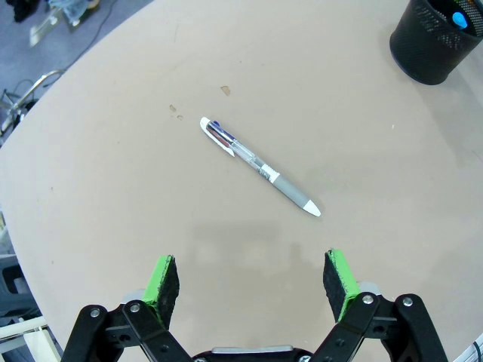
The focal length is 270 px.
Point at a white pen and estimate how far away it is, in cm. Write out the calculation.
Location: (260, 167)
Opposite edges: (201, 120), (318, 216)
Apparent span = sqrt((318 - 201)^2 + (216 - 120)^2) = 151 px
True span: about 14.1 cm
Distance from the camera = focal length * true span / apparent span = 270 * 14.1 / 151 = 25.2 cm
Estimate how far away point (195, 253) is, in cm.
25.1
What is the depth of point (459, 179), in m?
0.22
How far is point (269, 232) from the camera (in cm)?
24.3
